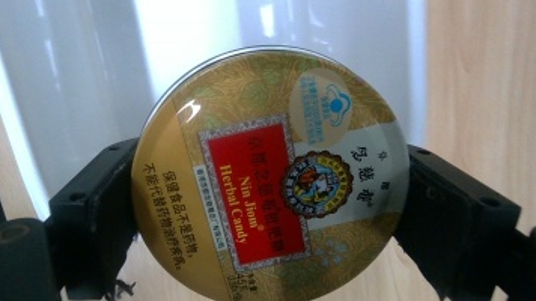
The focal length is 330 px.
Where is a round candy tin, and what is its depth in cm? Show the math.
Position in the image: (271, 163)
Endpoints: (133, 176), (407, 176)
Span in the image = 407 − 133 = 274 px
Real span ≈ 6.8 cm
Depth = focal length × real span / span in the image = 330 × 6.8 / 274 = 8.2 cm
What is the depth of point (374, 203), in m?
0.083
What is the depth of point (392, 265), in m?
0.332
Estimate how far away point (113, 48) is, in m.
0.245
